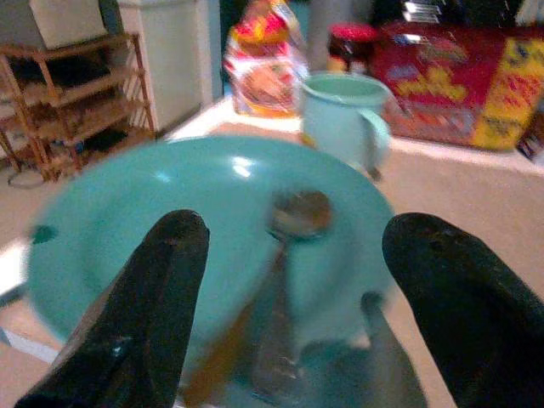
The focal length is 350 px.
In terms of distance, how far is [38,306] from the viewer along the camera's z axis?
0.537 ft

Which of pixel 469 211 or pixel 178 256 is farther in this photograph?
pixel 469 211

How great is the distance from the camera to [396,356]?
177mm

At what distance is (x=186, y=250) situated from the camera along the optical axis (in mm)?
80

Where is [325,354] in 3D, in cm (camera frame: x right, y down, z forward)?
(2.4, 6.8, 15.0)

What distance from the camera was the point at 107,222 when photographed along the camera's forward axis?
0.775ft

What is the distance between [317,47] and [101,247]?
1.352 feet

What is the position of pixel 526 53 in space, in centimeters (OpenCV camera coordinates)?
(24.9, -14.2, 33.7)

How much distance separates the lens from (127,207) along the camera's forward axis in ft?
0.831

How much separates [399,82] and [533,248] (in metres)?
0.220

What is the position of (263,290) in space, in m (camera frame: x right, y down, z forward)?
(-0.004, 0.048, 0.182)

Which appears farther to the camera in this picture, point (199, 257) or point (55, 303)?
point (55, 303)

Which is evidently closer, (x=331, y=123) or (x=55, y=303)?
(x=55, y=303)

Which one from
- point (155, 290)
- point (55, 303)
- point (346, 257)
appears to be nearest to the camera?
point (155, 290)

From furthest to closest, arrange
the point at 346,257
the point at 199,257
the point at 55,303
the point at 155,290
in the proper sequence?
the point at 346,257 > the point at 55,303 > the point at 199,257 > the point at 155,290

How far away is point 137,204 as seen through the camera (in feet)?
0.851

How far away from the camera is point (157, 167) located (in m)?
0.286

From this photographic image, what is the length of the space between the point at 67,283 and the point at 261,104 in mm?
322

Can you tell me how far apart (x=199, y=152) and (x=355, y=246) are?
6.33 inches

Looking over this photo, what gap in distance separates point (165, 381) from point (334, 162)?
239 mm

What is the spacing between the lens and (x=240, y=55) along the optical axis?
16.88 inches

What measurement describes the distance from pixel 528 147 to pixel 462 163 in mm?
83

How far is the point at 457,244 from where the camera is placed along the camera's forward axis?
76mm
